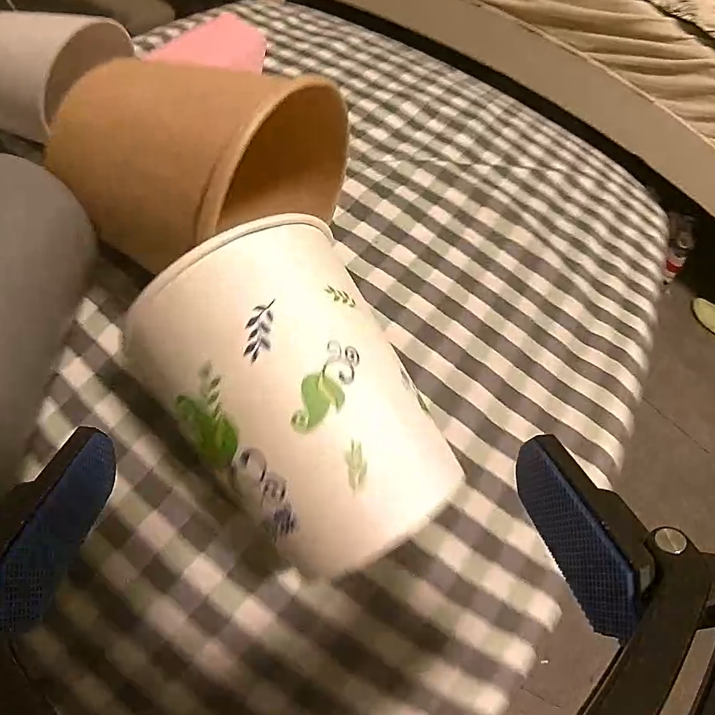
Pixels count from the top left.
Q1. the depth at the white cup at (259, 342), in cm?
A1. 11cm

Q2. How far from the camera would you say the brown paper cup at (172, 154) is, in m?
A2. 0.13m

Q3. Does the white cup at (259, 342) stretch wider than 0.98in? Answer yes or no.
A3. yes

